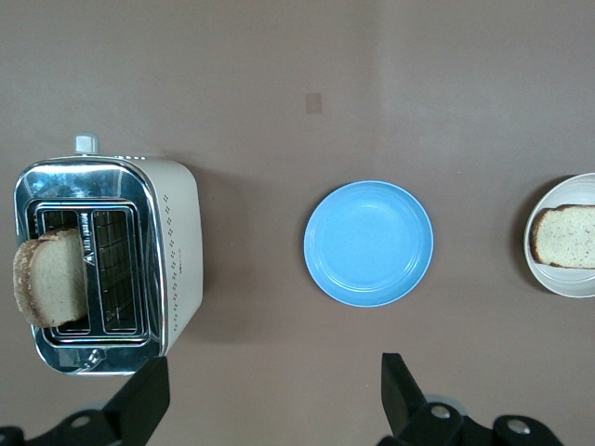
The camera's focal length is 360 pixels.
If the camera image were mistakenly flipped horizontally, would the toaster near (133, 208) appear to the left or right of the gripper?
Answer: right
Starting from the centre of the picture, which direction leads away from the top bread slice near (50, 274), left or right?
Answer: right
